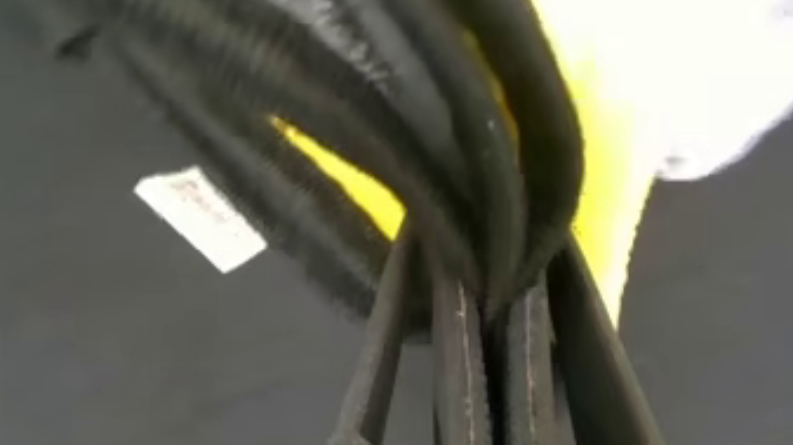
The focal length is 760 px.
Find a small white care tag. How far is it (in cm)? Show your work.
Pixel: (180, 194)
Opposite edges: (161, 174), (247, 260)
Apparent size = √((247 - 161)² + (260 - 174)²) = 122 px
Real size ≈ 3.8 cm
Depth = focal length × real size / apparent size = 760 × 3.8 / 122 = 23.7 cm
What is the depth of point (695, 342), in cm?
30.0
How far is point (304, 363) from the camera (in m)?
0.26
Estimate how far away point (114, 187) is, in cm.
23.6
